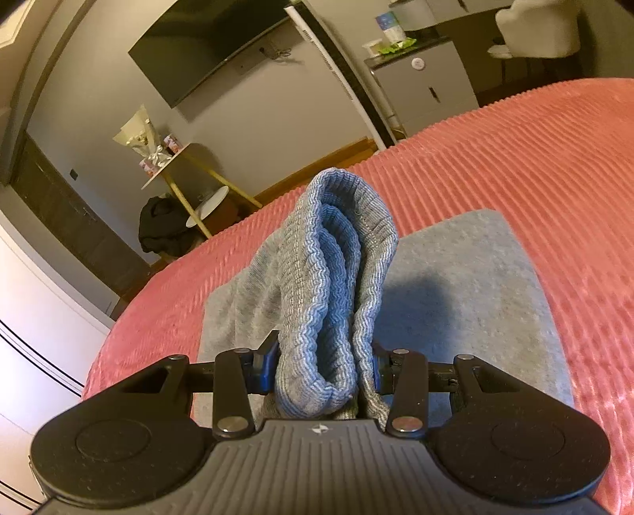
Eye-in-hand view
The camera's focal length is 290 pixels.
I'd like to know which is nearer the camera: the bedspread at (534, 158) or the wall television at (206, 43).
The bedspread

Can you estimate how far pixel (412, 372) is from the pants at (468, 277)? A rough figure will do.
7 inches

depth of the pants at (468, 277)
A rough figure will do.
9 inches

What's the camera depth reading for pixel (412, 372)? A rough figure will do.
3 inches

